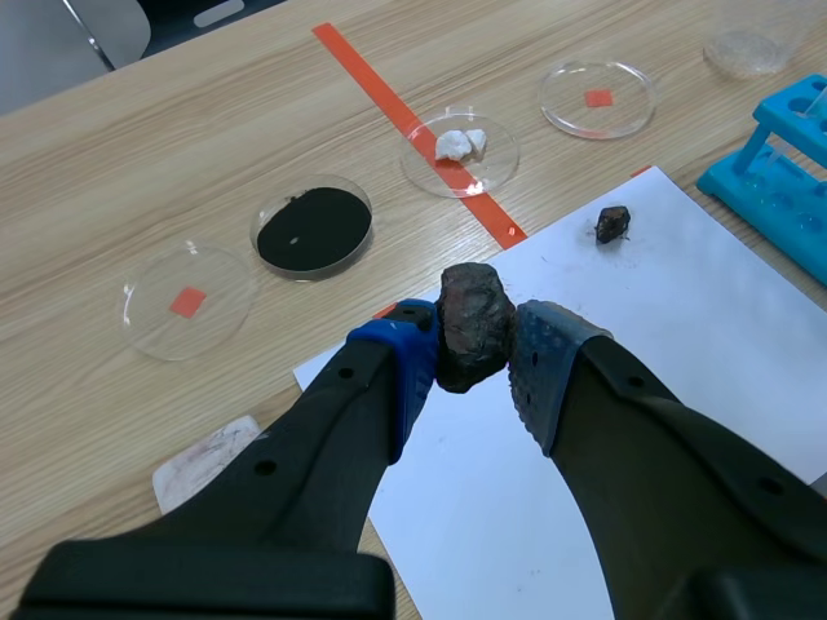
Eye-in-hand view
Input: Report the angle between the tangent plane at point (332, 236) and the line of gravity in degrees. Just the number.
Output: 87
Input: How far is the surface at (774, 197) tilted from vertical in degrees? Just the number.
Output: 88
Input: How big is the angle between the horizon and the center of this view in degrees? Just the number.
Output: 60
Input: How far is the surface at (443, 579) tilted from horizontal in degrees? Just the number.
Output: 2
